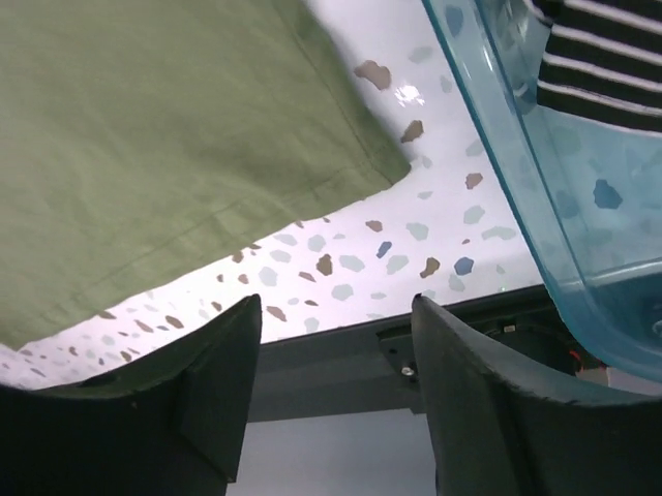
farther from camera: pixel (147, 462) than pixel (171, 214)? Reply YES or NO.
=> NO
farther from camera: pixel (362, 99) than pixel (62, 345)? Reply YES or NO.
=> NO
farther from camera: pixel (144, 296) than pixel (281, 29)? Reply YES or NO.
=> YES
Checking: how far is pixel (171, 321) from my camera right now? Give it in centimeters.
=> 38.1
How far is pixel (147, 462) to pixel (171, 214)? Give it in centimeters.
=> 25.6
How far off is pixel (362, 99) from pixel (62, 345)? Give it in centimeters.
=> 44.8
